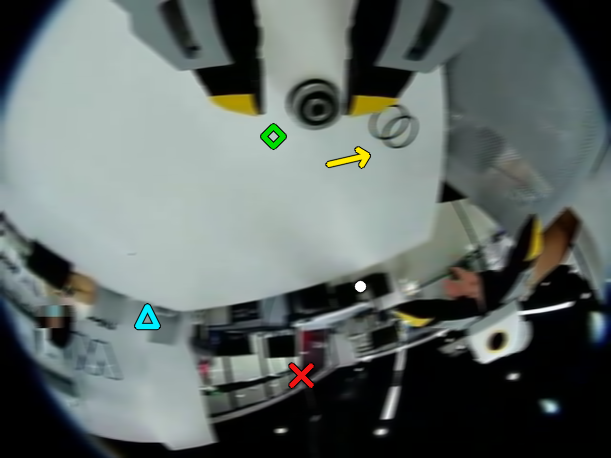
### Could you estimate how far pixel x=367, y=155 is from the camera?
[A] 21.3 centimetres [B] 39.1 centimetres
A

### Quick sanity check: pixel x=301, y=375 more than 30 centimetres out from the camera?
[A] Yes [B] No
A

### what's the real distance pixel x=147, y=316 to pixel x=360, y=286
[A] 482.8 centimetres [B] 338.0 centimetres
B

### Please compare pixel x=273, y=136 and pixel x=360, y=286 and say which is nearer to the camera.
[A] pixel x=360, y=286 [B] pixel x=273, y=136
B

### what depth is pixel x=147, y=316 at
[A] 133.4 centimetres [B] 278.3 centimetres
A

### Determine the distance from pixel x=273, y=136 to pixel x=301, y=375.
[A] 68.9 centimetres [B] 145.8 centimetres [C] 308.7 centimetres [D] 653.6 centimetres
A

